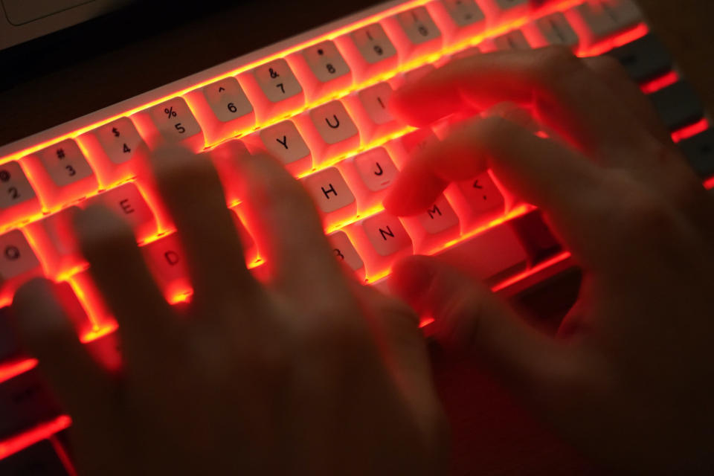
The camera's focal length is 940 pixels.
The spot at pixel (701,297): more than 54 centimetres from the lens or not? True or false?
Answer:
False.
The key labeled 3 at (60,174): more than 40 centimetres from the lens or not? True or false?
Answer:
False.
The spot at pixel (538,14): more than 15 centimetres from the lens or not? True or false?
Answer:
True.
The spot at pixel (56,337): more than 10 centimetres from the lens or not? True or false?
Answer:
True.
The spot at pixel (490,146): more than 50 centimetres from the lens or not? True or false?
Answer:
False.
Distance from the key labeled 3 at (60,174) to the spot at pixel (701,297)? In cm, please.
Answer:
About 19.2 centimetres.
